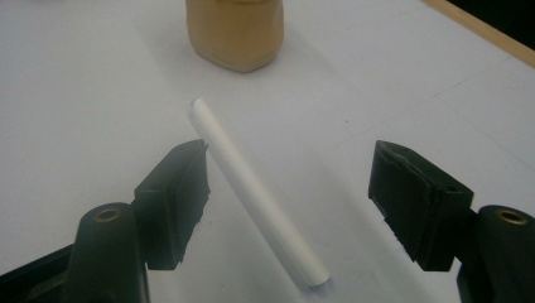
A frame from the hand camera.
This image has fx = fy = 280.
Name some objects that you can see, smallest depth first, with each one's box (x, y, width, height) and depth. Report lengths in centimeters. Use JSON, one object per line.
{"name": "white cylindrical stick", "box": [189, 98, 140, 189], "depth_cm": 14.5}
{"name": "tan container", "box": [185, 0, 99, 72], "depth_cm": 20.8}

